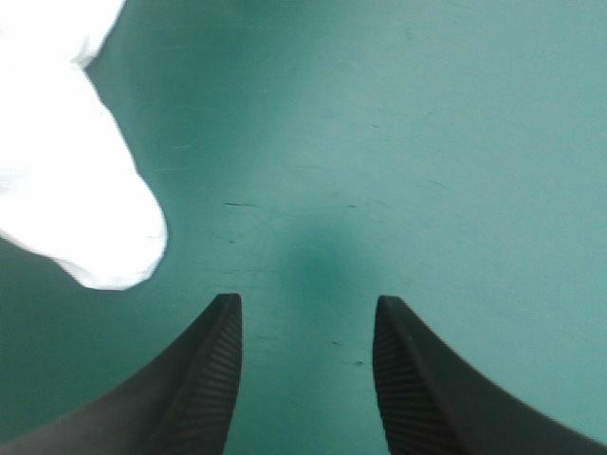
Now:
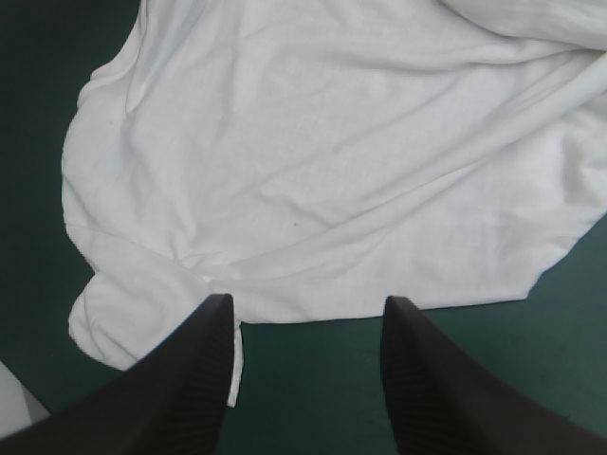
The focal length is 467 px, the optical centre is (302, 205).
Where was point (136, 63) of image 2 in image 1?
out of view
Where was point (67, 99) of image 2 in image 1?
out of view
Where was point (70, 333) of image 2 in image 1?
out of view
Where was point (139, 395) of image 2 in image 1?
on the gripper
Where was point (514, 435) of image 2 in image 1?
on the gripper
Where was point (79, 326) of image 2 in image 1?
out of view
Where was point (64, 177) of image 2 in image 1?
out of view
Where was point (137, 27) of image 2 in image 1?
out of view
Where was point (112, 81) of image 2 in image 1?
out of view
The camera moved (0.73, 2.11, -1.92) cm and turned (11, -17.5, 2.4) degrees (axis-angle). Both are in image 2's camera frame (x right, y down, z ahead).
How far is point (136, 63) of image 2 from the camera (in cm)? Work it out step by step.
Match in image 1: out of view, so can't triangulate
Depth by eye ~ 43.5 cm
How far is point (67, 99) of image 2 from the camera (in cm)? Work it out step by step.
Match in image 1: out of view, so can't triangulate
Depth by eye ~ 45.5 cm
